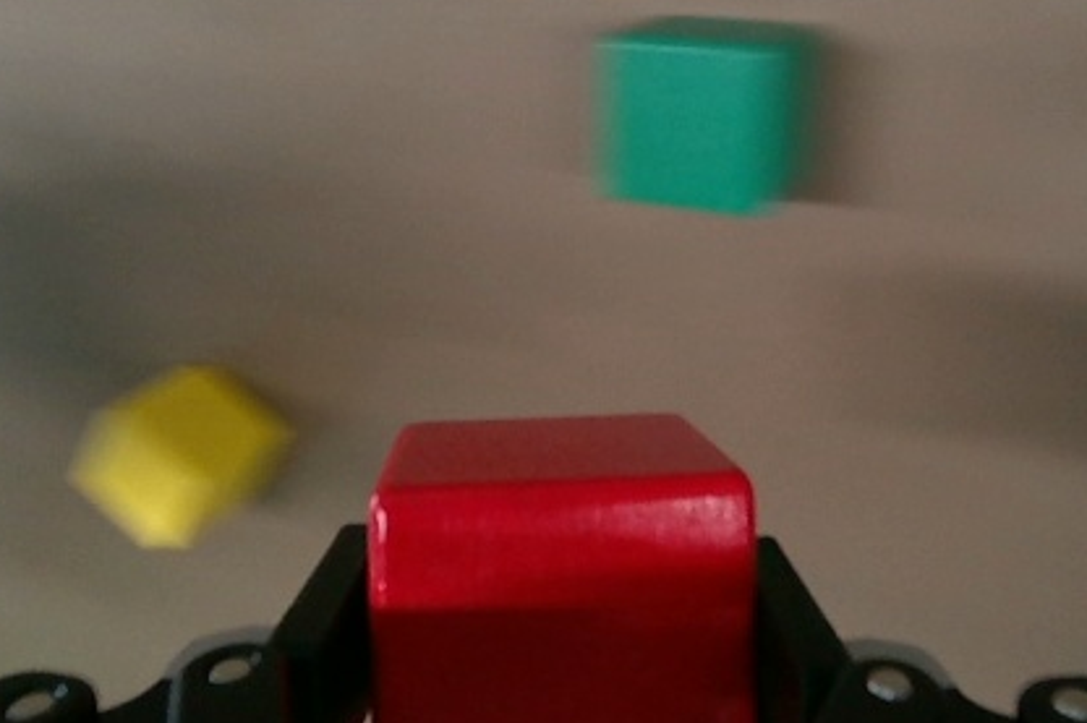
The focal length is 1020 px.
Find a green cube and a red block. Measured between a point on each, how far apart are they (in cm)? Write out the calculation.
Green cube: at (704, 100), depth ≈ 27.8 cm
Red block: at (560, 562), depth ≈ 12.8 cm
Difference in the image plane ≈ 8.1 cm
Depth difference = 27.8 − 12.8 = 15.0 cm
Distance = √(difference in the image plane² + depth difference²) = √(8.1² + 15.0²) = 17.0 cm
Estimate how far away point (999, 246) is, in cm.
30.9
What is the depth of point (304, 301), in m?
0.422
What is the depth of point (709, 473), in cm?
13.3
